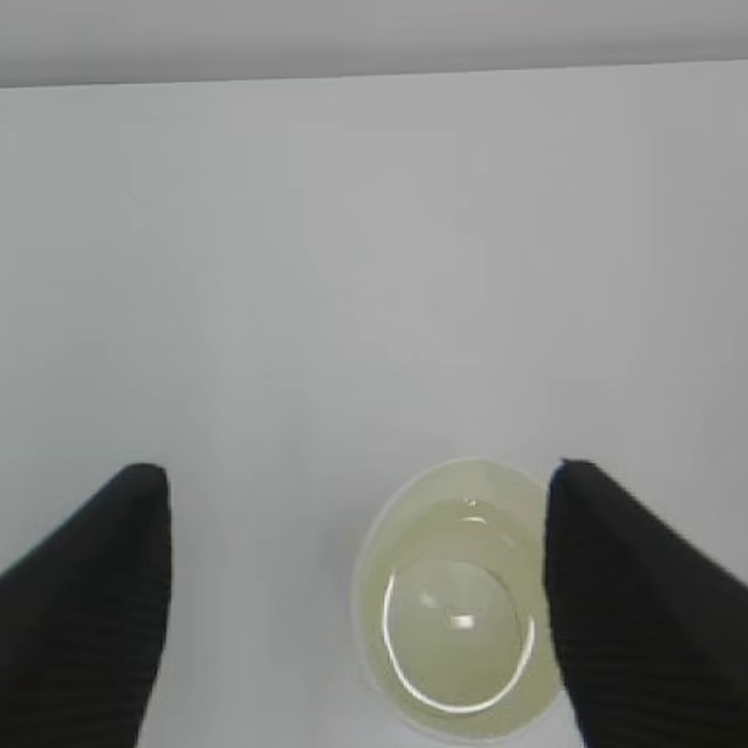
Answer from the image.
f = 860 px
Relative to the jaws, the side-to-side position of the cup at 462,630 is four centimetres to the right.
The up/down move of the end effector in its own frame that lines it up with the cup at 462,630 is fifteen centimetres down.
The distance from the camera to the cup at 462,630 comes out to thirty-two centimetres.
